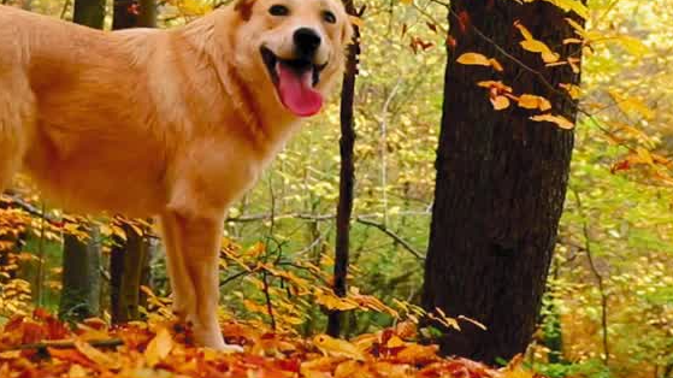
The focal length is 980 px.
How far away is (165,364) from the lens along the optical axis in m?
3.62

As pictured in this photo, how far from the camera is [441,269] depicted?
6.59 m

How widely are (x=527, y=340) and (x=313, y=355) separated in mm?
2474

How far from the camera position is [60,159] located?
4210 mm

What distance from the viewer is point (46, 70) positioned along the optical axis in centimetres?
406

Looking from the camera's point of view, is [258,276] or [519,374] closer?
[519,374]

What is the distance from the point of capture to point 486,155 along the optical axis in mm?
6443

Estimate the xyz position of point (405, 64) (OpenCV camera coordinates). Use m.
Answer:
(1.03, -1.93, 15.24)

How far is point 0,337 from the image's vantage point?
160 inches

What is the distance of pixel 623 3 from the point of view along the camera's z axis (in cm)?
1503

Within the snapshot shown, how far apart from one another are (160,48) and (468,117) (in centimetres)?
268

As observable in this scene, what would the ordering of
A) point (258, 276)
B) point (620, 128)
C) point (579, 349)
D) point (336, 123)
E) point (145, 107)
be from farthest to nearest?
1. point (579, 349)
2. point (336, 123)
3. point (258, 276)
4. point (620, 128)
5. point (145, 107)

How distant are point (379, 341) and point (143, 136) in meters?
1.70

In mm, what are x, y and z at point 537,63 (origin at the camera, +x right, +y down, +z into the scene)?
(1254, -803, 6371)

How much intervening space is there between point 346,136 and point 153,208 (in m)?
1.86

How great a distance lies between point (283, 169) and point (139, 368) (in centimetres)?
1104

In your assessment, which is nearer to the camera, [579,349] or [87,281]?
[87,281]

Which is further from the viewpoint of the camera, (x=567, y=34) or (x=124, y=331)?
(x=567, y=34)

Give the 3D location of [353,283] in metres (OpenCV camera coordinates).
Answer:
(0.22, 1.36, 14.47)

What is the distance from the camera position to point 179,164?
14.1ft

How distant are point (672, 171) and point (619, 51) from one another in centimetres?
1438

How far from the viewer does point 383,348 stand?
496 cm

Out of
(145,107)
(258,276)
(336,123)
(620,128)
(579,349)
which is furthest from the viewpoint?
(579,349)
